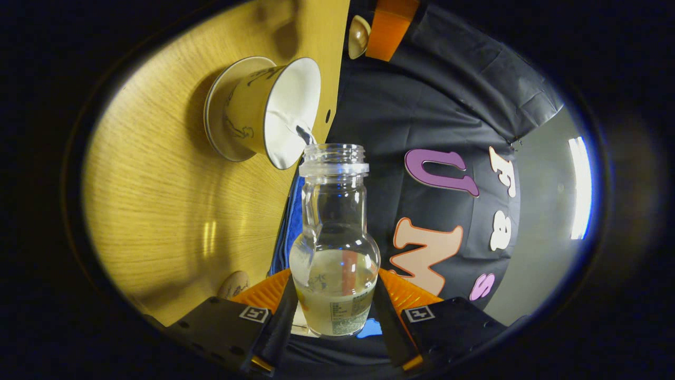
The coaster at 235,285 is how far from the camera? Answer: 165mm
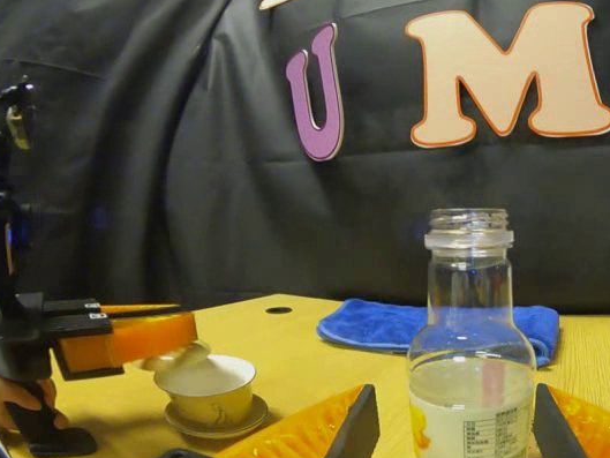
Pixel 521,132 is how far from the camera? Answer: 513mm
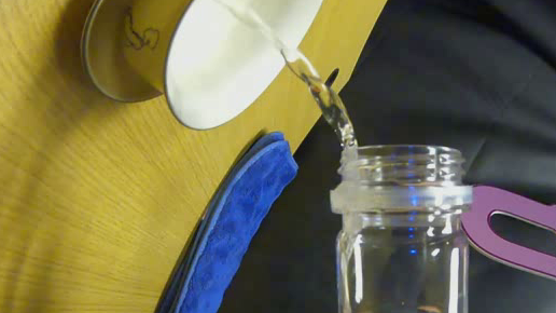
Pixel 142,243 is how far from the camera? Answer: 290mm
